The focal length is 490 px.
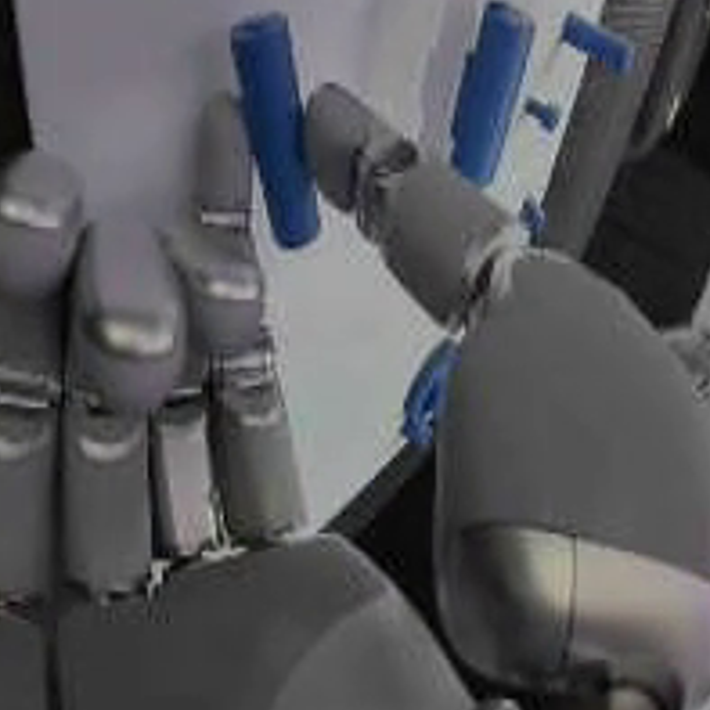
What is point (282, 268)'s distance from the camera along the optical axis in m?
0.177

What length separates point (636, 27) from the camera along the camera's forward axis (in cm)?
41.5

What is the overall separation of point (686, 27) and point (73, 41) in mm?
1512

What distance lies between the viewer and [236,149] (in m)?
0.118

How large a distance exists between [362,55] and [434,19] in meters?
0.039

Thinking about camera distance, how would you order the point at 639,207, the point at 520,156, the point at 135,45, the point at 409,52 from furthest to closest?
1. the point at 639,207
2. the point at 520,156
3. the point at 409,52
4. the point at 135,45

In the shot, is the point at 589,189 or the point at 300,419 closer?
the point at 300,419

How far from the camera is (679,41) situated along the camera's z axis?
1.050 metres

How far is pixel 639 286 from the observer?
116.9 centimetres

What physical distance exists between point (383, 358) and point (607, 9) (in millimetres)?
295

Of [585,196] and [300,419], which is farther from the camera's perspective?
[585,196]

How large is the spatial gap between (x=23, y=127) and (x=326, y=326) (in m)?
0.152

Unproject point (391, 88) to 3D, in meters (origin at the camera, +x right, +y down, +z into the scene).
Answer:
(0.015, -0.078, 0.167)

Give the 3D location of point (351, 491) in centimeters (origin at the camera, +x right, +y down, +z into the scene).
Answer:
(-0.2, 8.7, 38.2)

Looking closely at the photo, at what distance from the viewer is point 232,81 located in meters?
0.118

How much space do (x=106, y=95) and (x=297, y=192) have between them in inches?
2.31

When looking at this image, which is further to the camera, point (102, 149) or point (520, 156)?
point (520, 156)

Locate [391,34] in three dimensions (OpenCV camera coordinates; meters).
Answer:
(0.014, -0.089, 0.153)

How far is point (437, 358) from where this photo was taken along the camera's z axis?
35.3 cm

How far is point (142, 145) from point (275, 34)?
0.041 meters

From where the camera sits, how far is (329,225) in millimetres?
185

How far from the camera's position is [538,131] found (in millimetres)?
298

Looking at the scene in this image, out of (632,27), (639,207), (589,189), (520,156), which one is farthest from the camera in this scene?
(639,207)
